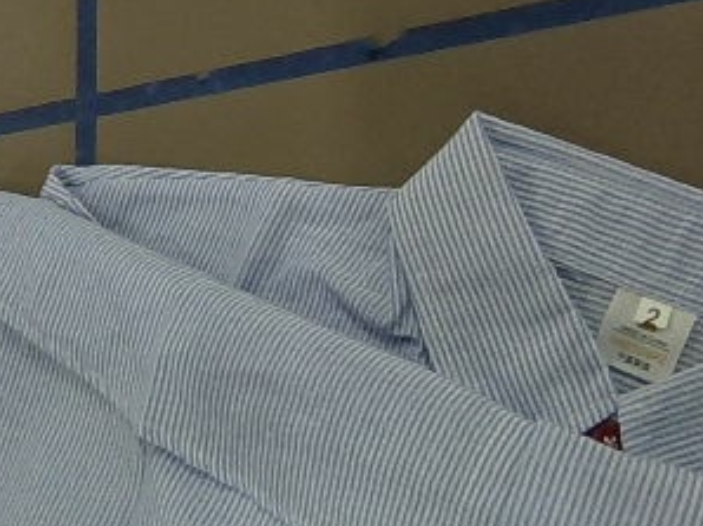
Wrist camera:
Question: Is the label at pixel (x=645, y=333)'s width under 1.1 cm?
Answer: no

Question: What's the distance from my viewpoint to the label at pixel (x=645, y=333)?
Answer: around 33.0 cm

